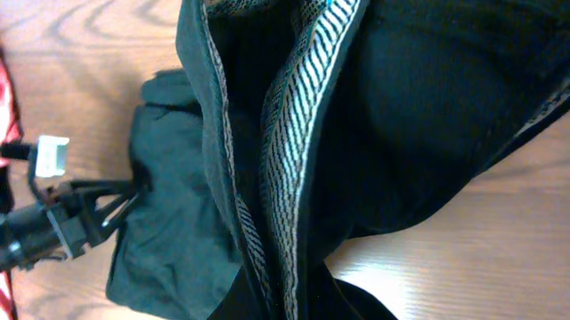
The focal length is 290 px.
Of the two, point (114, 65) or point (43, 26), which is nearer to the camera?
point (114, 65)

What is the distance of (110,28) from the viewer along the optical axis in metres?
0.442

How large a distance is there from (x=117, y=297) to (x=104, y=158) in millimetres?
200

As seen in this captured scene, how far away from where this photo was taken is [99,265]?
16.96 inches

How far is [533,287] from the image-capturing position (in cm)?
25.4

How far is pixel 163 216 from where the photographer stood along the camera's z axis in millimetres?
379

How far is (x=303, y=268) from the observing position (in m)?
0.078

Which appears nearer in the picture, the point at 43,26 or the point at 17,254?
the point at 17,254

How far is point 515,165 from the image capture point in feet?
0.858

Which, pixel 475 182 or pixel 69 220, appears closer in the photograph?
pixel 475 182

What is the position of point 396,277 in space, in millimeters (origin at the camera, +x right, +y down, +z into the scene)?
(116, 121, 292)

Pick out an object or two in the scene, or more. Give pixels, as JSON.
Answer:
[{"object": "striped grey band", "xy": [285, 133]}]

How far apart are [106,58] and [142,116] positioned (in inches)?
5.17

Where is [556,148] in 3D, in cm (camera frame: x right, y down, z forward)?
(24.1, -0.9, 25.2)

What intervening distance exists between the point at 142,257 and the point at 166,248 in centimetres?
3.9

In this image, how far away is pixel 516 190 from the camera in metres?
0.261

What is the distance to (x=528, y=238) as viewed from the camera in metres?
0.256

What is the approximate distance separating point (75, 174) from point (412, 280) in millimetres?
499
